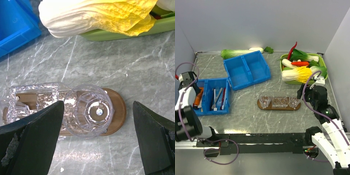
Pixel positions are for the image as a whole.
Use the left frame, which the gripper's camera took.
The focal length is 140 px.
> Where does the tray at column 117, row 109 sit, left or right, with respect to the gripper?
right
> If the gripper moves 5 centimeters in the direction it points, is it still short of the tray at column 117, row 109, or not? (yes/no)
yes
